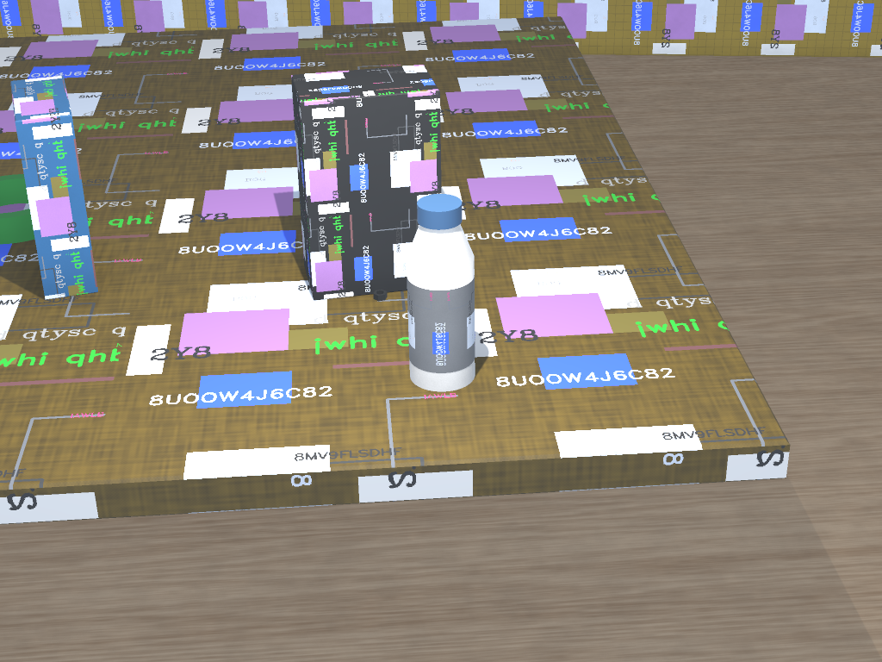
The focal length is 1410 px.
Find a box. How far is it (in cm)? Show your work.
Pixel: (363, 173)
Opposite edges: (364, 69), (379, 288)
Apparent span = sqrt((379 - 364)**2 + (288 - 69)**2) = 220 px
Physical span ~ 17.0 cm
Distance from the camera = focal length * physical span / apparent span = 1410 * 17.0 / 220 = 109.0 cm
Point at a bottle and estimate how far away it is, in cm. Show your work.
Pixel: (441, 297)
Opposite edges: (440, 194), (440, 390)
Apparent span = 390 - 194 = 196 px
Physical span ~ 13.8 cm
Distance from the camera = focal length * physical span / apparent span = 1410 * 13.8 / 196 = 99.3 cm
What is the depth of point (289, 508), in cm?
232.7
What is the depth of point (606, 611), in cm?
209.0
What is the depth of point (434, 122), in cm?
105.8
